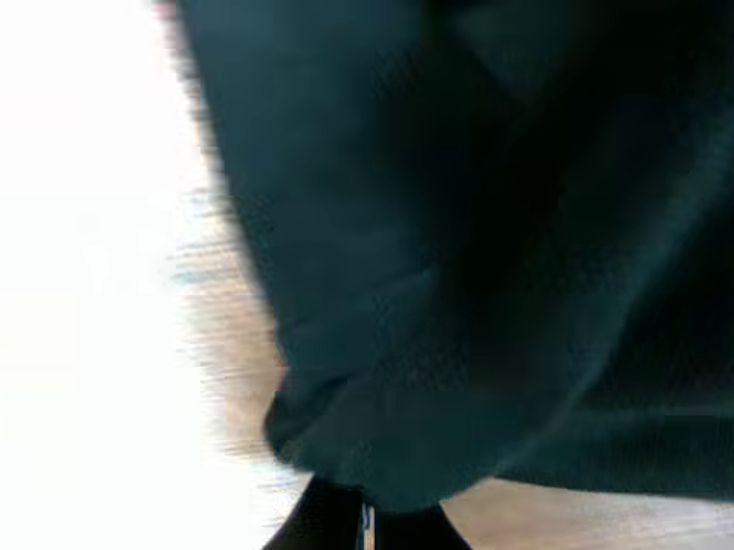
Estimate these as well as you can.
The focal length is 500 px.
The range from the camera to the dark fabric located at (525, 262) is 3in.
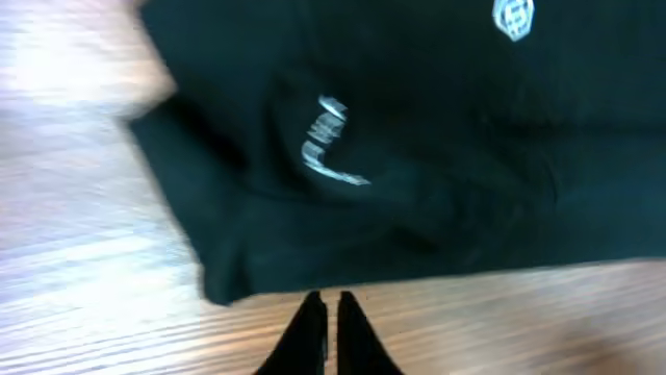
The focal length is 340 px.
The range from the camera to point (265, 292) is 7in.
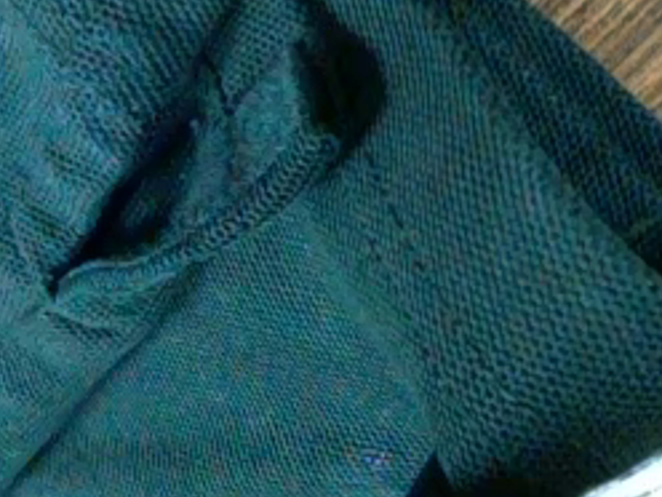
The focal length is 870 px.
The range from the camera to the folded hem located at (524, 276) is 3in.
